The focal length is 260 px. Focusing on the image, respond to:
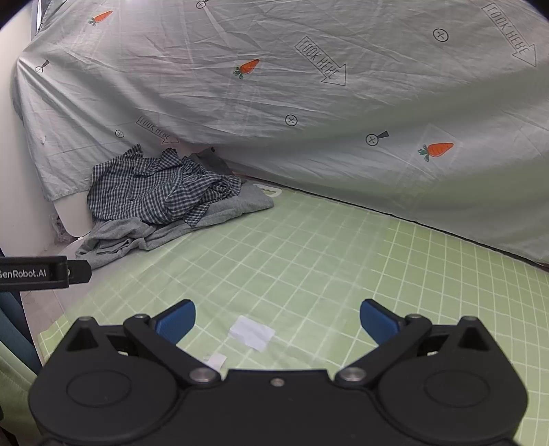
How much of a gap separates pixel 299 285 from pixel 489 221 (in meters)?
0.428

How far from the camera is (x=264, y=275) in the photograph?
420 mm

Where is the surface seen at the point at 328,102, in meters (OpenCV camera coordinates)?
(0.097, -0.283, 0.473)

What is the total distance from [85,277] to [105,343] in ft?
0.364

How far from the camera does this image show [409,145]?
44.4 cm

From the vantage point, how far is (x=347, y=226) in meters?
0.516

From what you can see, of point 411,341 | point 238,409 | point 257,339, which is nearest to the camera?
point 238,409

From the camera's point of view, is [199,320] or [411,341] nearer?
[411,341]

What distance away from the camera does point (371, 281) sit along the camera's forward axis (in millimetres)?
397

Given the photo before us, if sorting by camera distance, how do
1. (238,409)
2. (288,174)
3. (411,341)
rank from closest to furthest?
(238,409) → (411,341) → (288,174)

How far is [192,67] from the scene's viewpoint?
0.519m

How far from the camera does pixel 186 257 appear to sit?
460 mm

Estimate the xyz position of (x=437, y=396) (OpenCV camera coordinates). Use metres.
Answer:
(0.035, 0.036, 0.042)

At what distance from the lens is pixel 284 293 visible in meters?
0.387

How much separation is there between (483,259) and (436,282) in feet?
0.533

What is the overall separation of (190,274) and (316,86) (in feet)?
1.469

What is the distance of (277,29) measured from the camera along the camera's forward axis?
1.387 ft

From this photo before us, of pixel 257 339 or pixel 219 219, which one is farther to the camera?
pixel 219 219

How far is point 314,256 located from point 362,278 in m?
0.094

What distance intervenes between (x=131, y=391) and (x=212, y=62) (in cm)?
67.6

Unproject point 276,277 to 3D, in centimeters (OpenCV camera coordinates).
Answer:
(-0.7, 6.4, 41.4)

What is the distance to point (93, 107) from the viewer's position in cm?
47.1

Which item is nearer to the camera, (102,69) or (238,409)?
(238,409)
